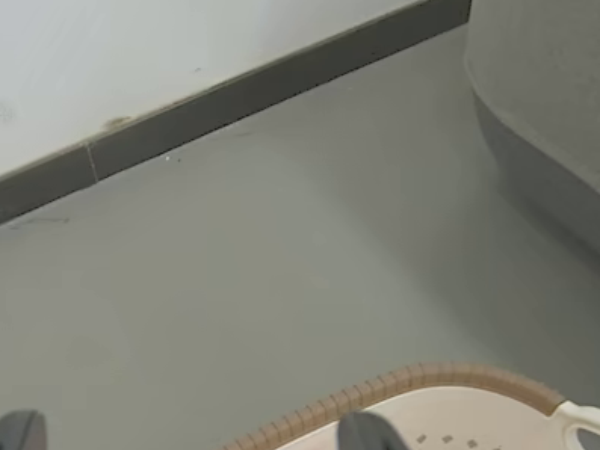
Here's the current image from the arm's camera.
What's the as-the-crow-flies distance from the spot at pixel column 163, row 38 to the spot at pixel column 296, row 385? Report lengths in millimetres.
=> ~335 mm.
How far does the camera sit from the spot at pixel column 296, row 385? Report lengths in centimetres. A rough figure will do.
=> ~55 cm.
